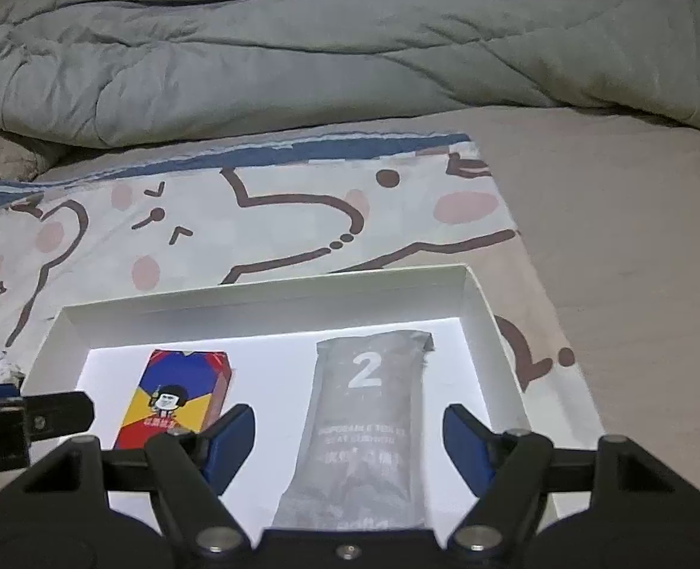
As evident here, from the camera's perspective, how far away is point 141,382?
0.906 ft

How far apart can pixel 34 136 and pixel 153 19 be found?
0.992 feet

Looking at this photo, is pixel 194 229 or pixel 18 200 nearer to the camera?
pixel 194 229

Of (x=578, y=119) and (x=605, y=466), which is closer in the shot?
(x=605, y=466)

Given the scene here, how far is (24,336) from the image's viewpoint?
340 mm

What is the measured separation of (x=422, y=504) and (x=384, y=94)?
1.812 feet

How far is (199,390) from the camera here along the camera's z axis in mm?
268

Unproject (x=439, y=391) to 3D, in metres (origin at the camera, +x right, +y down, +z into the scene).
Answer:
(0.058, 0.069, 0.277)

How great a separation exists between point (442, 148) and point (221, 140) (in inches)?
13.15

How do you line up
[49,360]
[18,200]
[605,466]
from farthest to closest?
[18,200] > [49,360] > [605,466]

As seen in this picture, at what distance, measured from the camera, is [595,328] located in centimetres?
31.9

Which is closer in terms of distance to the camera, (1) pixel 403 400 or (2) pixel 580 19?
(1) pixel 403 400

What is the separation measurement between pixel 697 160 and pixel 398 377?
620mm

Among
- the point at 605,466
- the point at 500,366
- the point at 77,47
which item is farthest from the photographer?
the point at 77,47

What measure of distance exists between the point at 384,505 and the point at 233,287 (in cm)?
17.6

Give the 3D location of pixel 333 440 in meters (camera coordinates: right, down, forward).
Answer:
(-0.009, 0.087, 0.236)

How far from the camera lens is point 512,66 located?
59.0cm

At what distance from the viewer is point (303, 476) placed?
9.04 inches

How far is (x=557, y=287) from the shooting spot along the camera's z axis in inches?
14.01

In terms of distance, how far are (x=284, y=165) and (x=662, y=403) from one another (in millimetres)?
434

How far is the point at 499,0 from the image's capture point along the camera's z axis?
0.595 metres

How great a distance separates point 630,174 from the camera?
48.3cm

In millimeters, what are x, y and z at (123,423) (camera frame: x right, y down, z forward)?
(-148, 89, 252)
